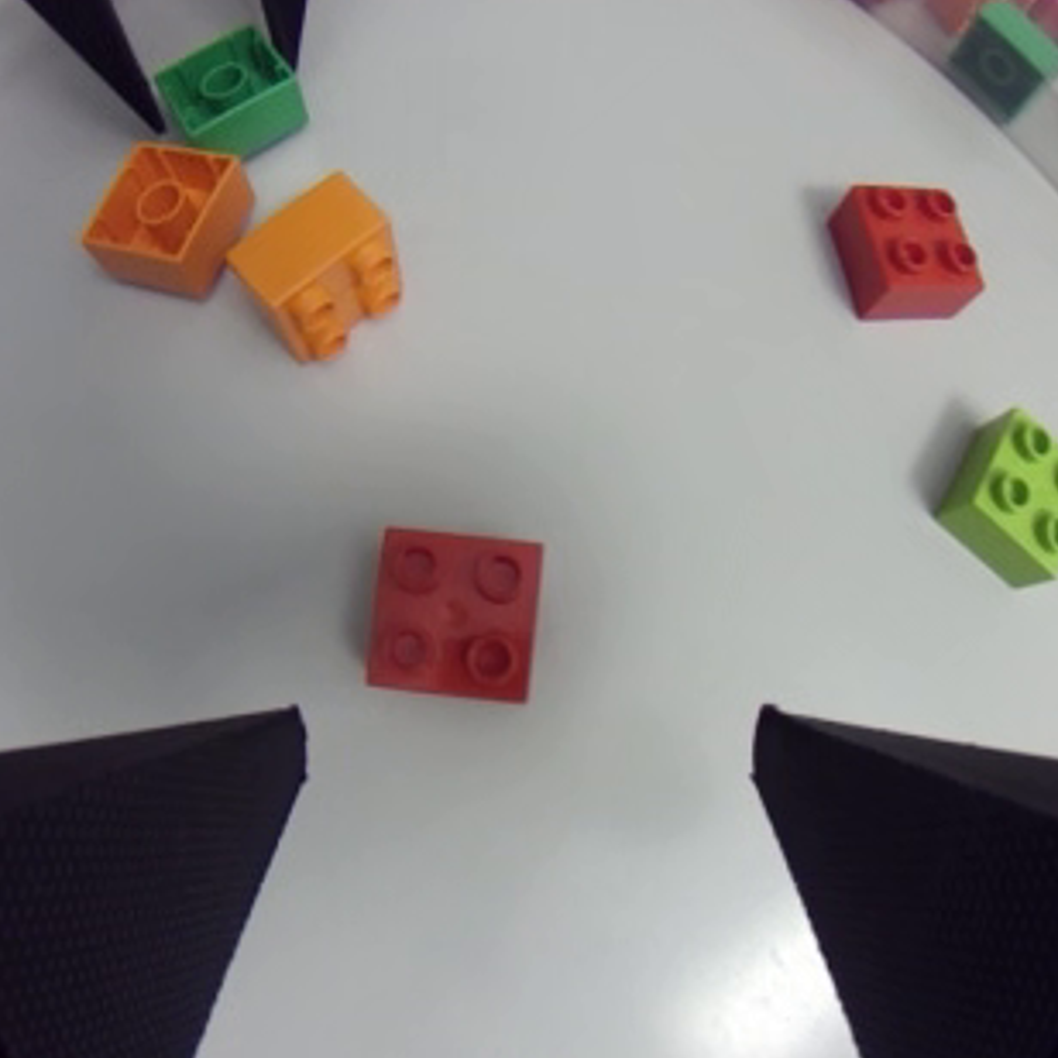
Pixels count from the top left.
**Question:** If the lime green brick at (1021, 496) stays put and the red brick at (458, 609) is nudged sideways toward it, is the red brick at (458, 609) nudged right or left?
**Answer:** right

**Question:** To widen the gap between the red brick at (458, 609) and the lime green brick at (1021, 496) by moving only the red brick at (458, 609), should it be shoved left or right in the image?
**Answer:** left

